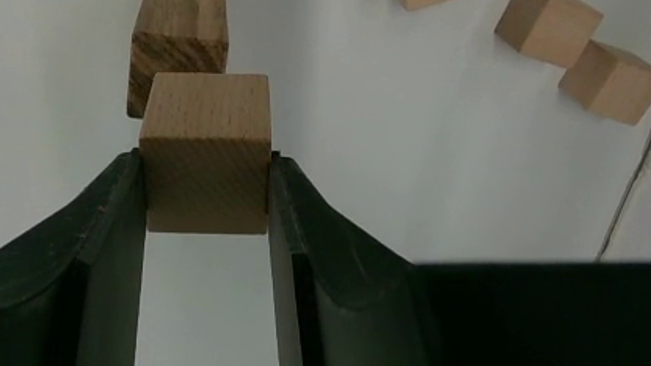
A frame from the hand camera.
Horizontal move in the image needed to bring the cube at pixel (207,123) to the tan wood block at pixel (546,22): right.
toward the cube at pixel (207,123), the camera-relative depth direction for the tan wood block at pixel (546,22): closer
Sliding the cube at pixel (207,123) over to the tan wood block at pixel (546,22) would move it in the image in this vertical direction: up.
